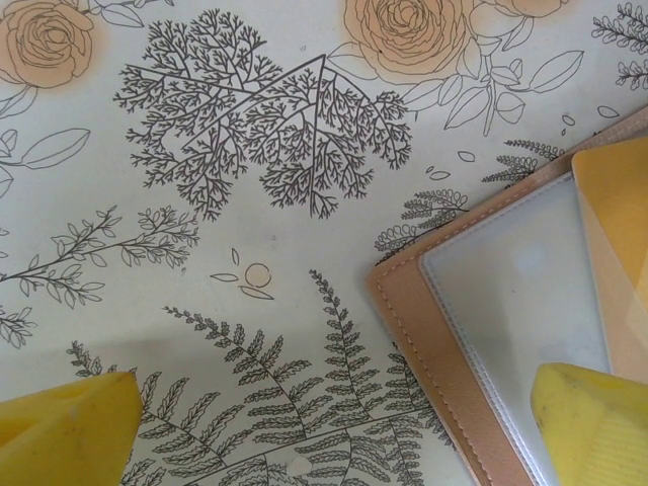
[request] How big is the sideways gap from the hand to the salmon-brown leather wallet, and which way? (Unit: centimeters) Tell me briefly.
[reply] 2.2cm right, more or less.
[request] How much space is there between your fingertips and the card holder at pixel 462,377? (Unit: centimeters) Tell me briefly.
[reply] I estimate 4.5cm.
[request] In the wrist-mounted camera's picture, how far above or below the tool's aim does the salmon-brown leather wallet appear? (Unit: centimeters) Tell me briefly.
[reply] 0.4cm up in the tool frame.
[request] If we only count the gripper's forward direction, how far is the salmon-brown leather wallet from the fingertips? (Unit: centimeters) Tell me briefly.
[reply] About 2.7cm.
